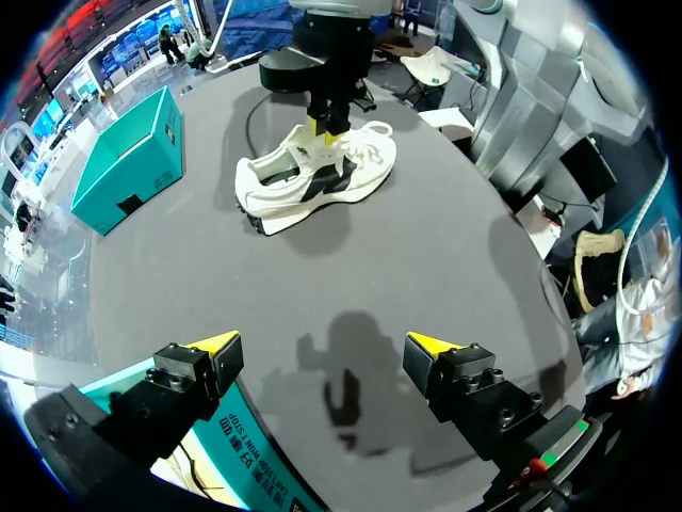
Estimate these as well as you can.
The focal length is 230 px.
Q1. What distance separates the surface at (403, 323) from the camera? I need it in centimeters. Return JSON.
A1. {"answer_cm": 30.1}

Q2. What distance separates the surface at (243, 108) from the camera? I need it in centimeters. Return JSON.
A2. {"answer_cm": 51.1}

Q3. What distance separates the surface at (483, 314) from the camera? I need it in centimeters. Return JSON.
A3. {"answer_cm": 30.1}

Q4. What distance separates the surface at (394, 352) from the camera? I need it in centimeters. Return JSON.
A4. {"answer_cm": 28.6}

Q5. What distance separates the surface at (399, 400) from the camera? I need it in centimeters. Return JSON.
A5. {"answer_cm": 25.8}

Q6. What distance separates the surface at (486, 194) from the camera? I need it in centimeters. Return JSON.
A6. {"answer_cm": 39.1}

